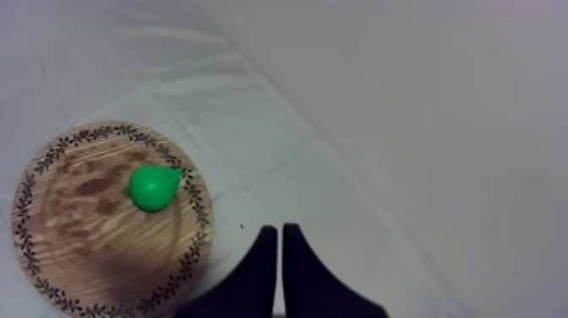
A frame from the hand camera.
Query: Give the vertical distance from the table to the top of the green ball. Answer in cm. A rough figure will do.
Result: 6
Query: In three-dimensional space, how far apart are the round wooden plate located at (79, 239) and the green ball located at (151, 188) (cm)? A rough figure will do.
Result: 13
